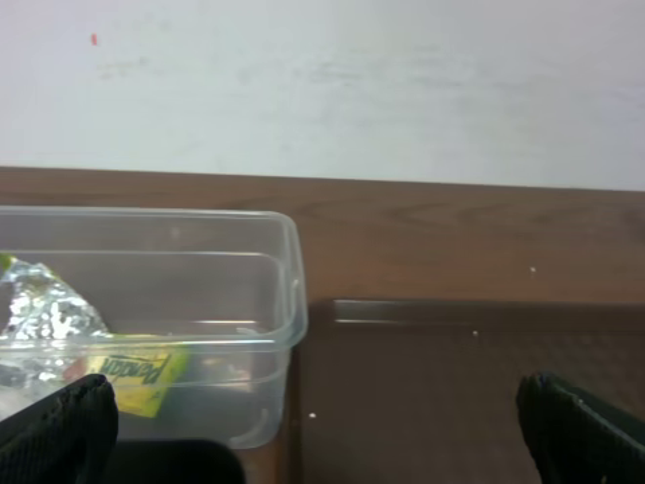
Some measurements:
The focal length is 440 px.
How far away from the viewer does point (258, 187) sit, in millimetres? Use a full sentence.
Looking through the camera, point (258, 187) is about 581 mm away.

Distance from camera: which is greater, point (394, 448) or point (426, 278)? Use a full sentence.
Out of point (394, 448) and point (426, 278), the one further from the camera is point (426, 278).

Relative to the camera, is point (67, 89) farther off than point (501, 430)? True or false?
true

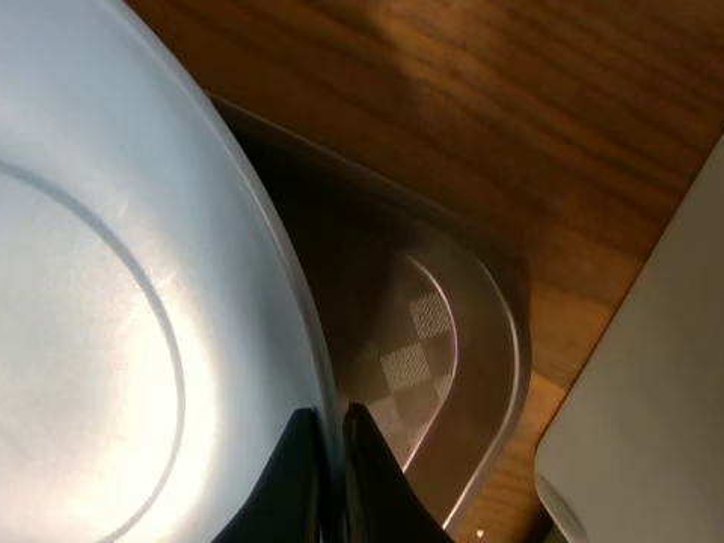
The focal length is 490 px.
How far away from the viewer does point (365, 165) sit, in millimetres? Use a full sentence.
Looking through the camera, point (365, 165) is about 127 mm away.

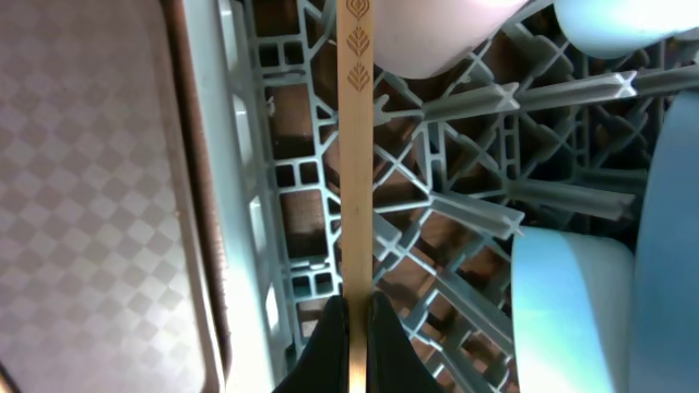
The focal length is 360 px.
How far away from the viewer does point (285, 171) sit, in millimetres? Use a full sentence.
Looking through the camera, point (285, 171) is about 202 mm away.

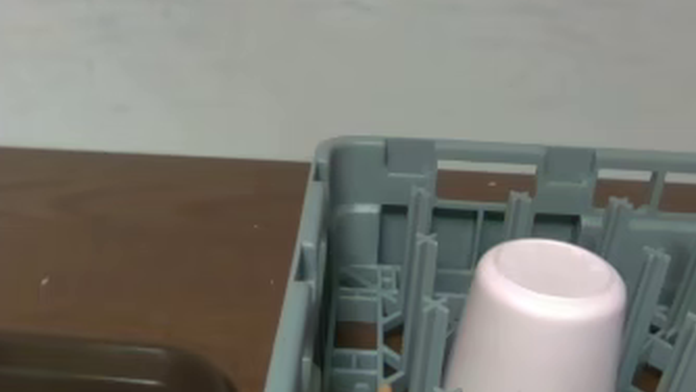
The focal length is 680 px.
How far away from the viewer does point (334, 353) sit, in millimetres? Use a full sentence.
Looking through the camera, point (334, 353) is about 348 mm away.

